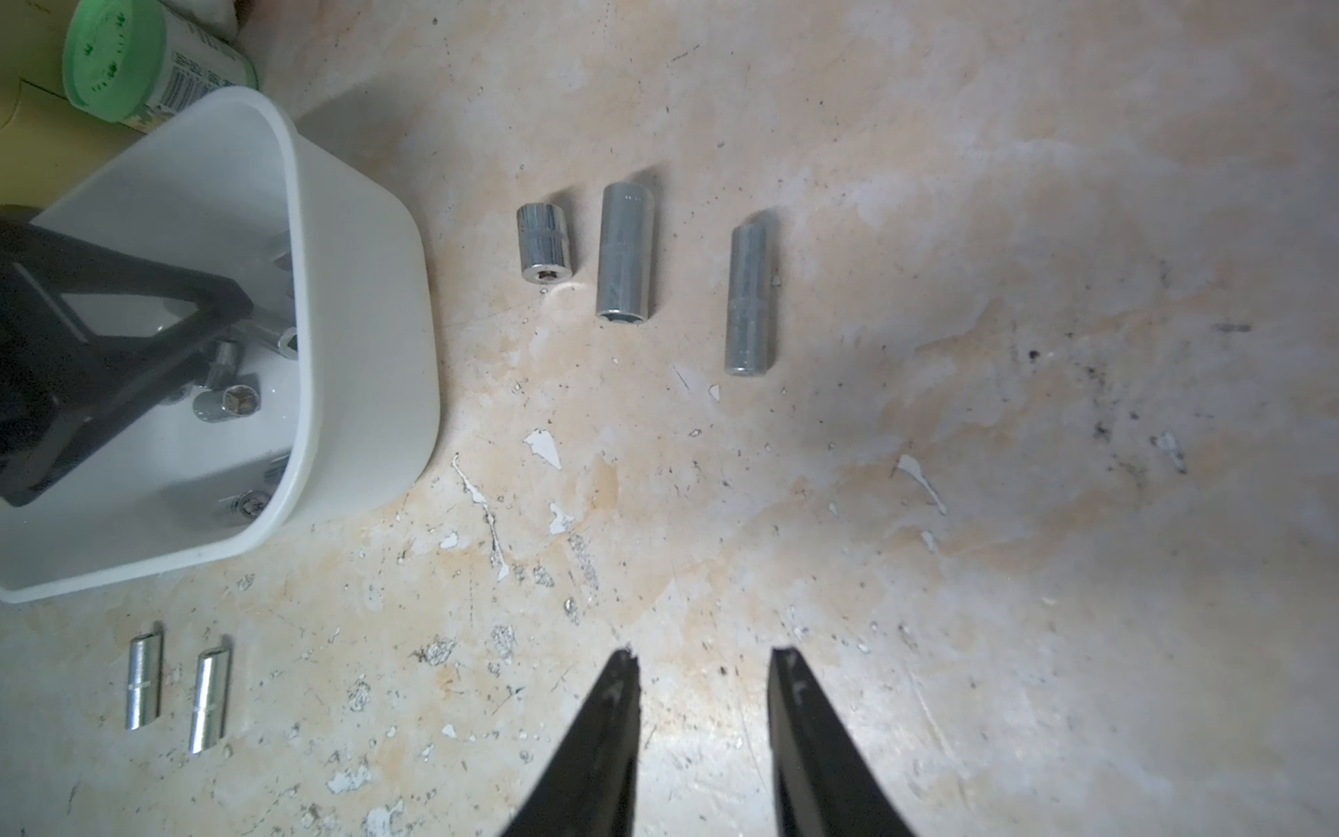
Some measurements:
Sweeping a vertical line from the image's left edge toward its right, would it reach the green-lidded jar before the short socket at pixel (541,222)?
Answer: Yes.
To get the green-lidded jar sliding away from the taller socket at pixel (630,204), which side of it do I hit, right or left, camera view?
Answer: Right.
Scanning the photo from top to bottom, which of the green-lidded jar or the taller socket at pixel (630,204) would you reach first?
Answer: The green-lidded jar.
